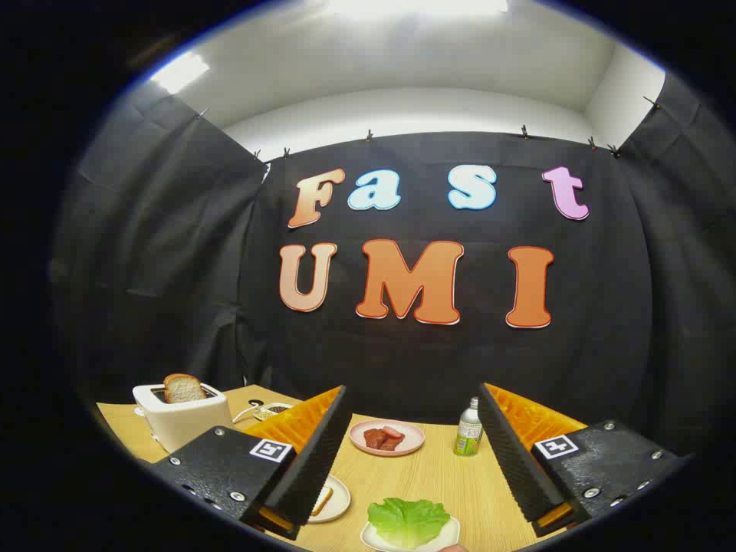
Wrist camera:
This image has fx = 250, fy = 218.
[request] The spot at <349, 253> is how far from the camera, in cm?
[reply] about 99.5 centimeters
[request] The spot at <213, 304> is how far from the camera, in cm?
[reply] about 108.9 centimeters
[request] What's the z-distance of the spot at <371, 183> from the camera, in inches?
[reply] about 41.3 inches
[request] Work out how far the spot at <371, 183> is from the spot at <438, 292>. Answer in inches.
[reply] about 24.7 inches
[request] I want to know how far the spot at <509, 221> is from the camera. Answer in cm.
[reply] about 78.3 centimeters
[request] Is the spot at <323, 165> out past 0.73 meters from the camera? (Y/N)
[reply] Y
